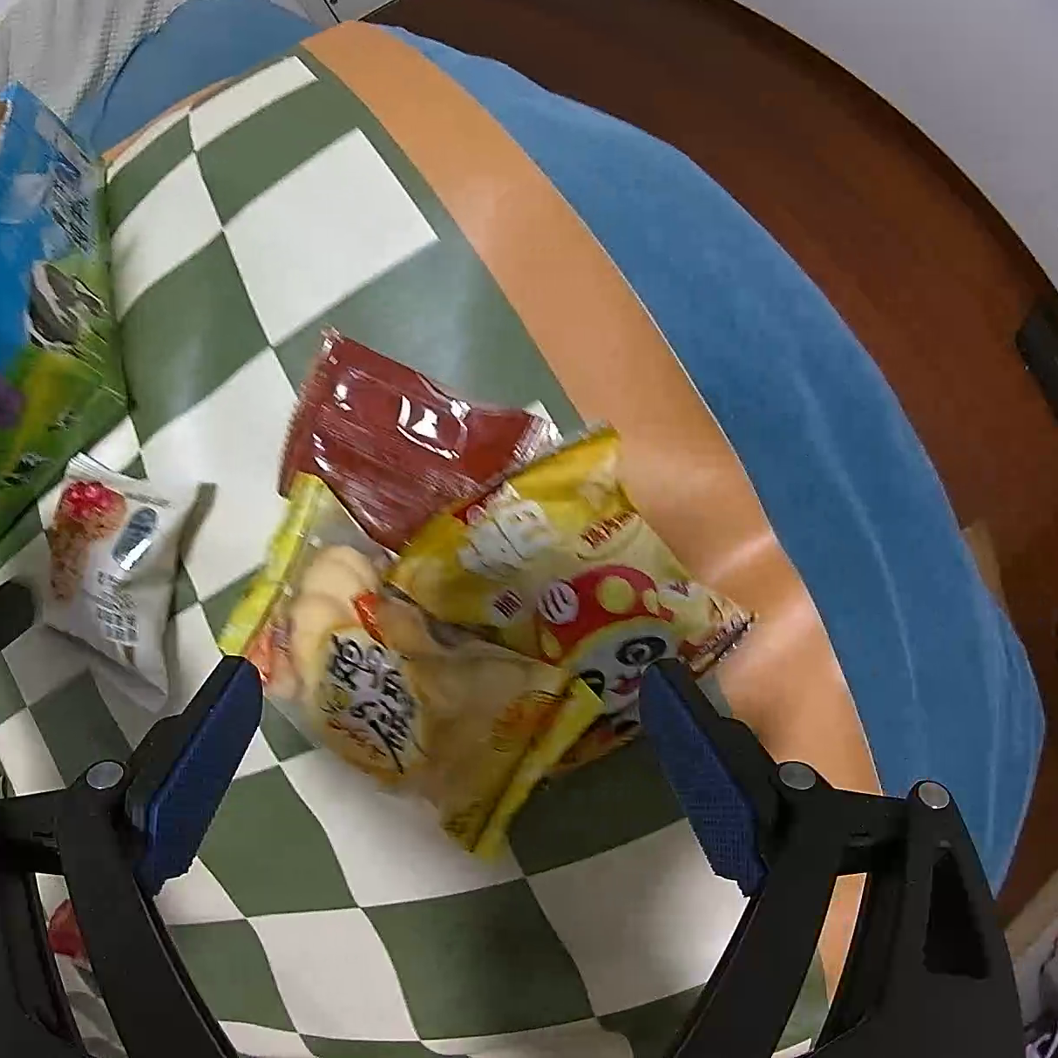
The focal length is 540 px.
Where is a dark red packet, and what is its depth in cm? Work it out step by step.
Location: (401, 450)
Opposite edges: (375, 539), (439, 386)
Size in pixels = sqrt((439 - 375)**2 + (539 - 386)**2) = 166 px
Physical size ~ 5.5 cm
Distance from the camera = focal length * physical size / size in pixels = 540 * 5.5 / 166 = 17.9 cm
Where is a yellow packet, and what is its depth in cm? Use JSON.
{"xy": [551, 564], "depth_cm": 15.1}
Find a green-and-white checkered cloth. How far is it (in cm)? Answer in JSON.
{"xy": [328, 922], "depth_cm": 18.3}
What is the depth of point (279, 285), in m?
0.197
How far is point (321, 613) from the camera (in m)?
0.175
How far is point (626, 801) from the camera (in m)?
0.154
